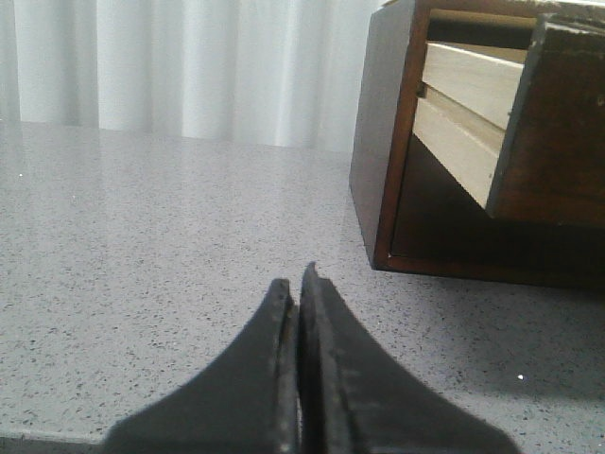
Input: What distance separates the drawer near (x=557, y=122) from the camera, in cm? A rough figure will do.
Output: Depth: 18 centimeters.
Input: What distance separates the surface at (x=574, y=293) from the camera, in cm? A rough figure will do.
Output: Depth: 37 centimeters.
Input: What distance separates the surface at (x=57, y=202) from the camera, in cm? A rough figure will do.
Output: Depth: 46 centimeters.
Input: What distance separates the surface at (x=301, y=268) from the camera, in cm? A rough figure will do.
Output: Depth: 37 centimeters.
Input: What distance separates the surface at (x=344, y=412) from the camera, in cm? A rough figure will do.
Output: Depth: 6 centimeters.
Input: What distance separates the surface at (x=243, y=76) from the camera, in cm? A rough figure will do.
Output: Depth: 77 centimeters.
